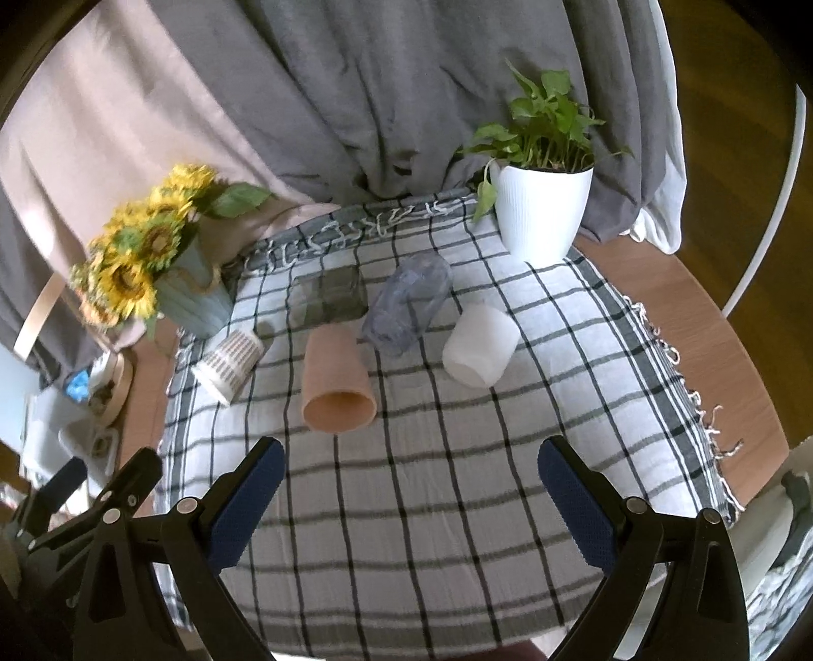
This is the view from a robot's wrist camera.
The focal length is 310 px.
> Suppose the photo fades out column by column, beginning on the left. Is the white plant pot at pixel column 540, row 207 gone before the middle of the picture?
no
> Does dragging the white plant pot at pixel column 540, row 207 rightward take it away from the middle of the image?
yes
